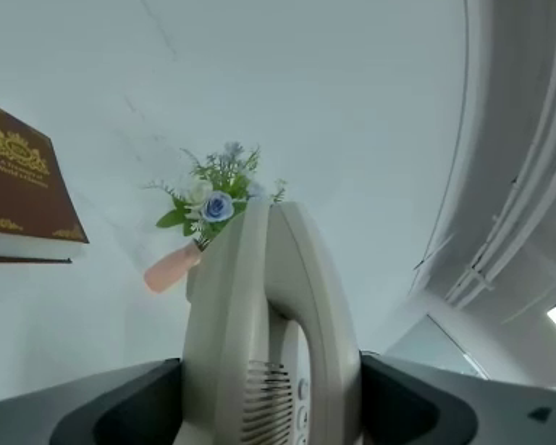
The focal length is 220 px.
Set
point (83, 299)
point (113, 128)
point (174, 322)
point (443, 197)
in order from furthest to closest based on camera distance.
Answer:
point (443, 197)
point (174, 322)
point (113, 128)
point (83, 299)

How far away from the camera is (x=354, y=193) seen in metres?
0.781

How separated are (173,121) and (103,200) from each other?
212 millimetres

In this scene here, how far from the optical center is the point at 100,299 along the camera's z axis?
0.249 meters

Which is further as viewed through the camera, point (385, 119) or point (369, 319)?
point (369, 319)

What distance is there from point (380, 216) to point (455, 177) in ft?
2.691

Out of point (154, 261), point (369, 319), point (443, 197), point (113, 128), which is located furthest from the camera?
point (369, 319)

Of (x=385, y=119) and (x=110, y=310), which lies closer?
(x=110, y=310)

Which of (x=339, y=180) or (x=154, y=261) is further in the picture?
(x=339, y=180)

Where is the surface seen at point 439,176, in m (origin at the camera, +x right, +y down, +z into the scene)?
(0.922, -0.286, 1.108)

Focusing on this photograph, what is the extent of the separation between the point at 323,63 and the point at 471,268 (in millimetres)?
2701

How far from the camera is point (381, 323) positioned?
2630 mm

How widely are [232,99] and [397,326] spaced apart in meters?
3.287

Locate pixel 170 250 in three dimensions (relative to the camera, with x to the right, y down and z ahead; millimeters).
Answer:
(-272, 65, 513)

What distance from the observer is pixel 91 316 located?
214 mm

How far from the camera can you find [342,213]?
81.2 cm

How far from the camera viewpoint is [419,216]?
124.4 centimetres

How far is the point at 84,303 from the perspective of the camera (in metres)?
0.216

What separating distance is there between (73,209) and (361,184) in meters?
0.807

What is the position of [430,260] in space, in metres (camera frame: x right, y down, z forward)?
(1.647, 0.367, 2.076)

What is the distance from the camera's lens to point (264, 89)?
1.439ft

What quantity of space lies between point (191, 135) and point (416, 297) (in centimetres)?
350.3

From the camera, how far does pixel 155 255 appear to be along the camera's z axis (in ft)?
1.615
